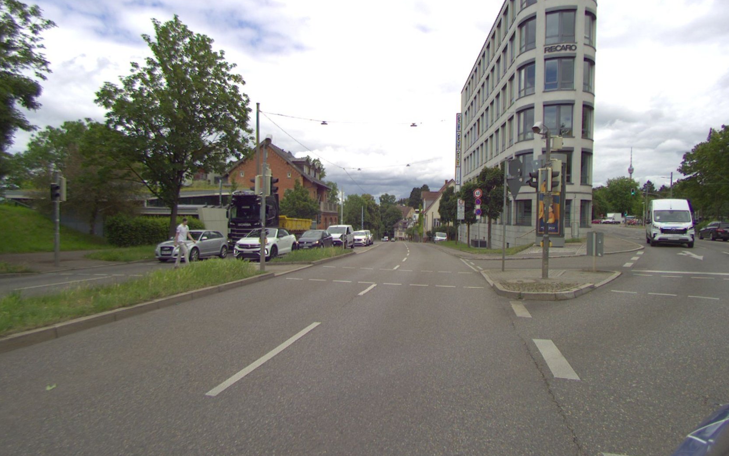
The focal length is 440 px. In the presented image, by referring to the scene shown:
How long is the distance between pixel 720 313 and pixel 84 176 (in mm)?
24226

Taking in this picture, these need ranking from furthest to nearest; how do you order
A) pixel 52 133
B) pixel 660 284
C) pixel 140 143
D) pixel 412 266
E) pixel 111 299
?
pixel 52 133 > pixel 140 143 > pixel 412 266 > pixel 660 284 > pixel 111 299

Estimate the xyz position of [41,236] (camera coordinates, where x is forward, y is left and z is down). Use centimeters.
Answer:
(2358, 1787, 46)

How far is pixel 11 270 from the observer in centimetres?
1378

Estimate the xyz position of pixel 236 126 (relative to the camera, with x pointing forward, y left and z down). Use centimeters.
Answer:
(2195, 656, -498)

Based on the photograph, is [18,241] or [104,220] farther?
[104,220]

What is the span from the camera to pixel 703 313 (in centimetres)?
748

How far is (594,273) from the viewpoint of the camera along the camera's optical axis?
12.7m

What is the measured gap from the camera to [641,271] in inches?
535

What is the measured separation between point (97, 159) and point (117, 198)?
2.63 metres

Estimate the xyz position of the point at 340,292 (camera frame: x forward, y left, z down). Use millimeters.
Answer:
(9562, 529, 1351)

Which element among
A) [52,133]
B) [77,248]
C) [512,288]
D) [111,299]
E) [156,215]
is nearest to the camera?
[111,299]

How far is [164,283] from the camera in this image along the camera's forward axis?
876 cm

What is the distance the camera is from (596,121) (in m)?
34.5

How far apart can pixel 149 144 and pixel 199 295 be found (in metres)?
13.8

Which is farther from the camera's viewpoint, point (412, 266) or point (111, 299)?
point (412, 266)

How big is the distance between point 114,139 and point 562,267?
2009cm

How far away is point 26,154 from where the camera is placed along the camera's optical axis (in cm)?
6373

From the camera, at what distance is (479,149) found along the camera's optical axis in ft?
180

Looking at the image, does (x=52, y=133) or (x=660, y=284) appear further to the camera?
(x=52, y=133)

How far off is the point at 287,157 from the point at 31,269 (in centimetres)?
4518

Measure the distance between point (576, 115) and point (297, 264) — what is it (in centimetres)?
2664

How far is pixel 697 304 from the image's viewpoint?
26.7 ft
